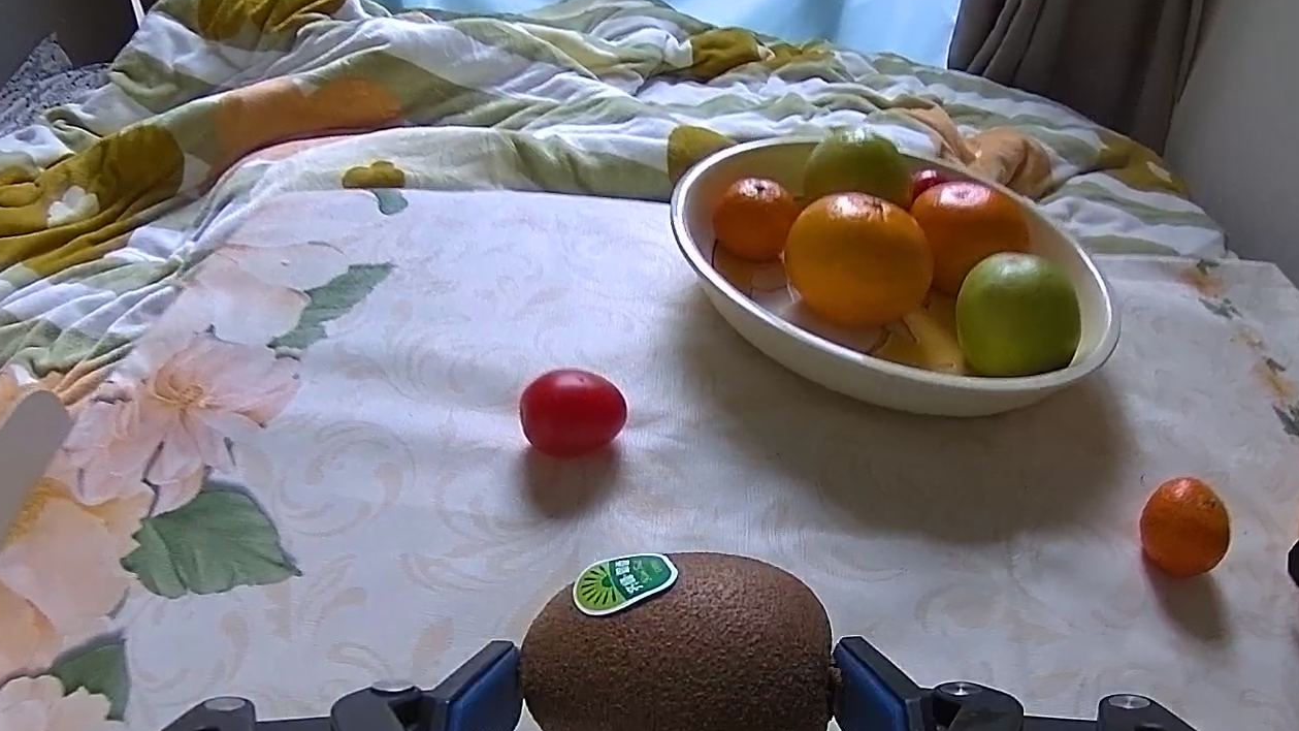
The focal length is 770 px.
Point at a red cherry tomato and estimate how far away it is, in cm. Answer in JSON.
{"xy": [571, 409], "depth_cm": 23.6}
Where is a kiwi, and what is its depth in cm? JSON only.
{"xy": [696, 694], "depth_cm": 11.8}
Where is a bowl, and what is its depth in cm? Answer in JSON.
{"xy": [754, 316], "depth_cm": 25.4}
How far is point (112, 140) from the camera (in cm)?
67.2
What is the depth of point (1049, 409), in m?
0.286
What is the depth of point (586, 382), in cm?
24.1
